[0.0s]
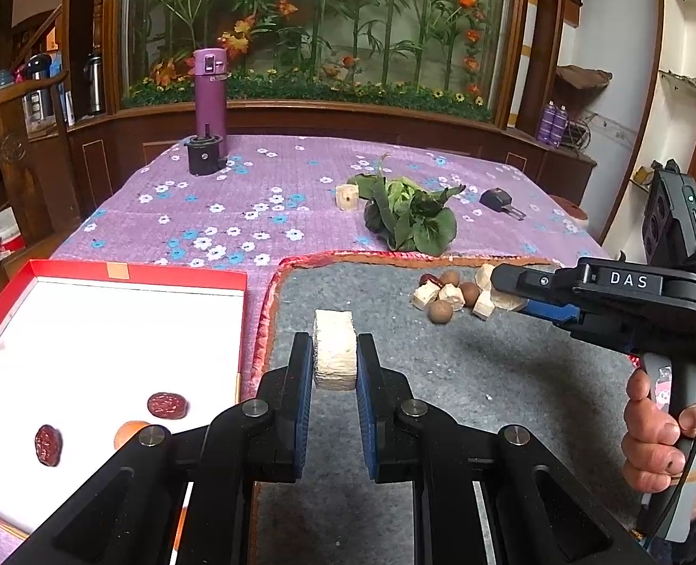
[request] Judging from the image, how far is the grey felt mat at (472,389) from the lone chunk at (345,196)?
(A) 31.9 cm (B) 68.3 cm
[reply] (A)
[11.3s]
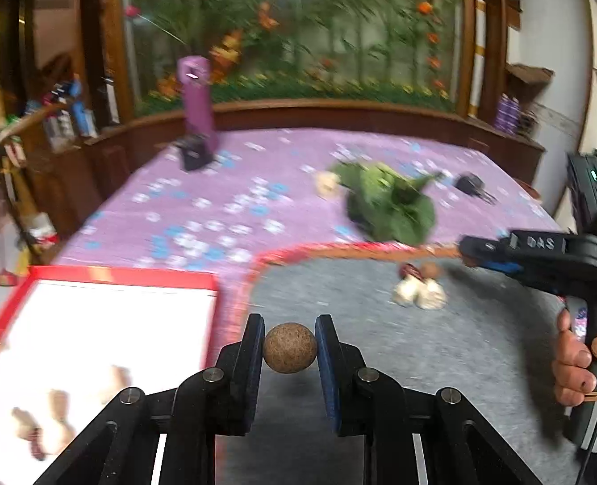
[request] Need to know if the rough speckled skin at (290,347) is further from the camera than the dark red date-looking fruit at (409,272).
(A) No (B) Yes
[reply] (A)
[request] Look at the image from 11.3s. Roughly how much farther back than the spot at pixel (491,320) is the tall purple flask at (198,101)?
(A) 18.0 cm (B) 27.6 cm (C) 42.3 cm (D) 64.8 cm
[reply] (B)
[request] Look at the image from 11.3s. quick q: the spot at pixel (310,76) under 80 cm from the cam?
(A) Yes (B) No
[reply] (B)
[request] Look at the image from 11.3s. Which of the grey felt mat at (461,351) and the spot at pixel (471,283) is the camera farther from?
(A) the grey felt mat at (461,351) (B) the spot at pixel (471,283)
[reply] (B)
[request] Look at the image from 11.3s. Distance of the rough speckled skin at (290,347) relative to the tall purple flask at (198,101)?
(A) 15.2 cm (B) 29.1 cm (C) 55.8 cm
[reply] (C)
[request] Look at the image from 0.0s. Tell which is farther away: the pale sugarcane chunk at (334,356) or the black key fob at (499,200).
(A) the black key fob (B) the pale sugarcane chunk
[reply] (A)
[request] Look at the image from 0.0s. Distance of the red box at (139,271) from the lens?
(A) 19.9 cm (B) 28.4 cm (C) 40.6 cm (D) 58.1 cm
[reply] (B)
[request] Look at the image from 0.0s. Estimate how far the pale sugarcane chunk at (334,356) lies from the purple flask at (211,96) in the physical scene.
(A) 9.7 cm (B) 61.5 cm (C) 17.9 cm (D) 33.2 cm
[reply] (B)
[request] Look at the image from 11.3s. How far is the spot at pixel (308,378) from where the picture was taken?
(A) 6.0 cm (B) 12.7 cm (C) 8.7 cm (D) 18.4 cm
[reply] (D)
